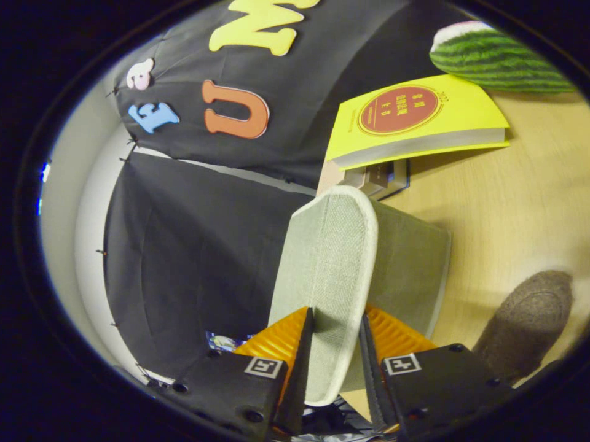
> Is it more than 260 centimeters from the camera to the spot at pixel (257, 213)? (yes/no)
no
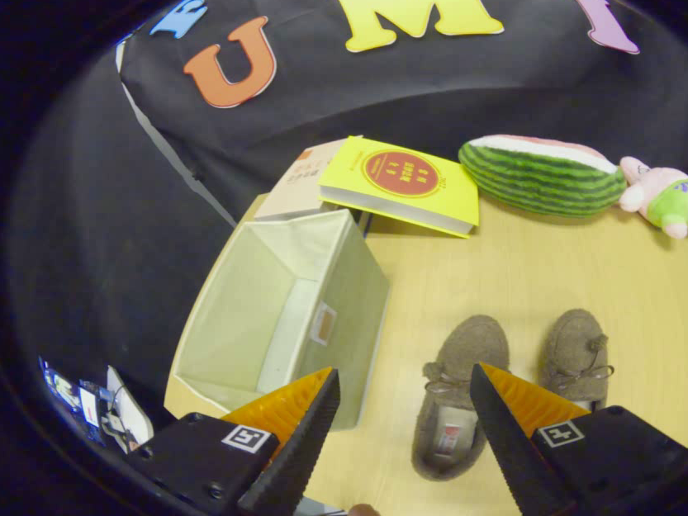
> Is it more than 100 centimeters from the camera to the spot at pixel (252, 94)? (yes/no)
no
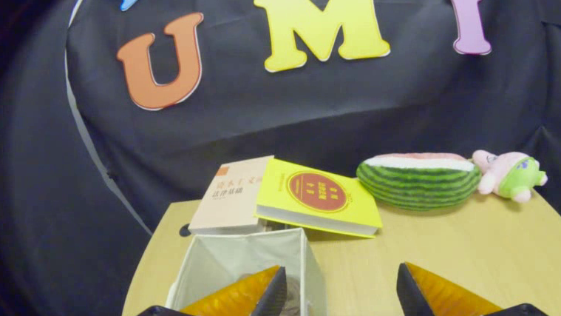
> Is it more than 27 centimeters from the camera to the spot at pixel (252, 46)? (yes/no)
yes
